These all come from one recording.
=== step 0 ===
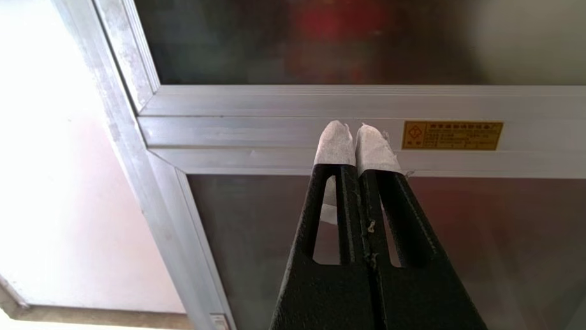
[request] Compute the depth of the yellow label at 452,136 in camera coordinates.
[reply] 37.7 cm
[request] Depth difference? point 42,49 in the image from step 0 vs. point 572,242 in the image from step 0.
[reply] 18.9 cm
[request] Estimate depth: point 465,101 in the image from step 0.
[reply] 35.9 cm
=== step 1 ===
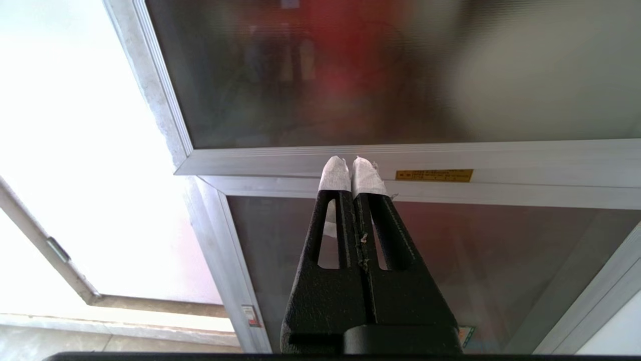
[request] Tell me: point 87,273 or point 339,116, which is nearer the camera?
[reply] Point 339,116
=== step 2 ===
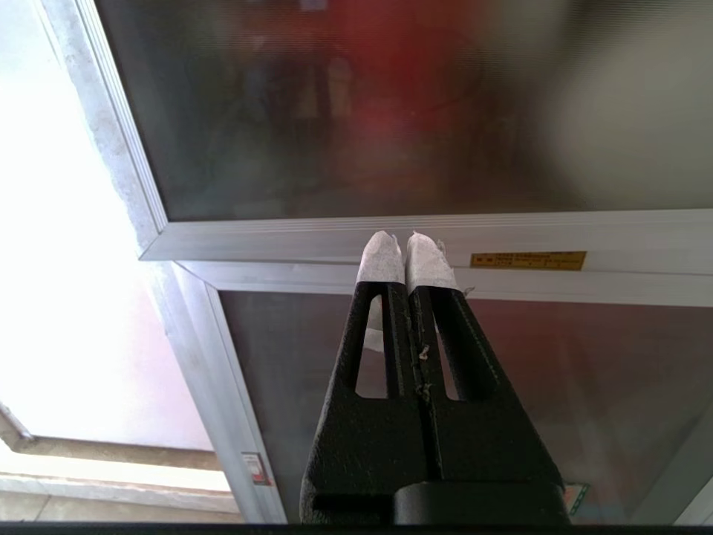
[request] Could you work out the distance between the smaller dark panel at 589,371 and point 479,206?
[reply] 20.6 cm
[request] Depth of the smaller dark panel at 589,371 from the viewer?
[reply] 44.5 cm
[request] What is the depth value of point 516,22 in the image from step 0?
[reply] 31.7 cm
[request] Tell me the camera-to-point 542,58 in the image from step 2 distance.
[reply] 29.8 cm
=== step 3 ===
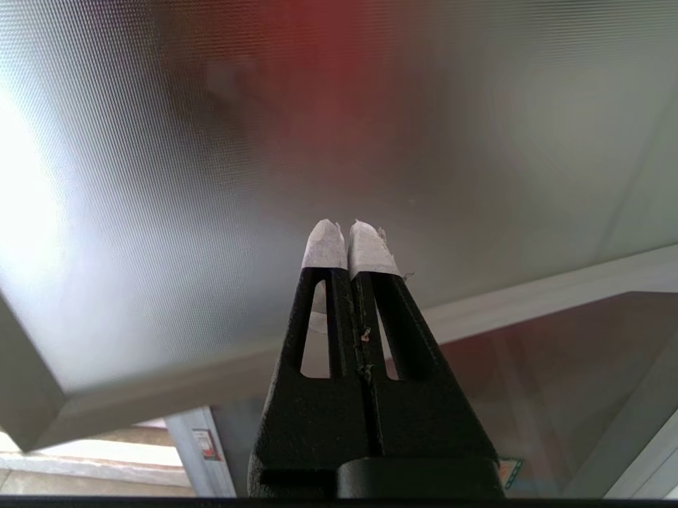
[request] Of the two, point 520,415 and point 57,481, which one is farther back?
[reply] Point 57,481
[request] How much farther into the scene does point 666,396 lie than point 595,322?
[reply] 6.7 cm
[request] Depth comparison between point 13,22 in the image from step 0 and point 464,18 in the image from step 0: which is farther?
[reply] Point 13,22 in the image from step 0
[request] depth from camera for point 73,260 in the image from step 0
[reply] 99.5 cm
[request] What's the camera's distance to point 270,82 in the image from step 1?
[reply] 34.5 cm
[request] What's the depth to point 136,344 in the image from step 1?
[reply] 117.9 cm
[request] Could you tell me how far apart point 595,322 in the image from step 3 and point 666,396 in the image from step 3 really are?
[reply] 15.8 cm
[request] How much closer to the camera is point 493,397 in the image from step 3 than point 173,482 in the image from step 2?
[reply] 58.7 cm
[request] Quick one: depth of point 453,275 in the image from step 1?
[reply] 49.2 cm
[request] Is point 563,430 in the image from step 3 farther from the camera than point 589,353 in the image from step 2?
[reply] Yes
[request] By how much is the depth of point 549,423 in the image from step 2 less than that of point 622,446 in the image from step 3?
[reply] 7.6 cm
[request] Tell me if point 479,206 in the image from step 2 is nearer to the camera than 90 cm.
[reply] Yes
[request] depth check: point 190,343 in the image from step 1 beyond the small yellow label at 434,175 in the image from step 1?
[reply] Yes
